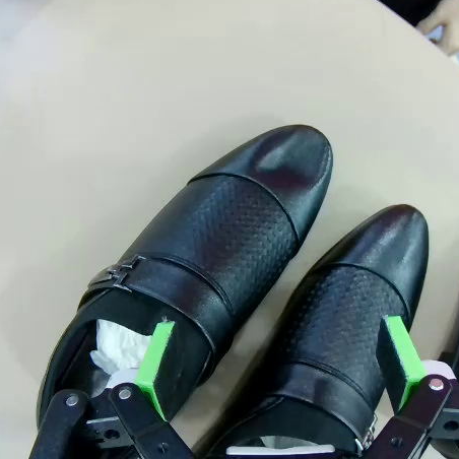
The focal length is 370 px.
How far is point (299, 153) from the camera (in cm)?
24.3
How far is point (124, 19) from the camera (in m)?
0.28
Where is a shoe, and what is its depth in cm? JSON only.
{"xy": [203, 265], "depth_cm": 18.8}
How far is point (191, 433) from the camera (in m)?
0.24
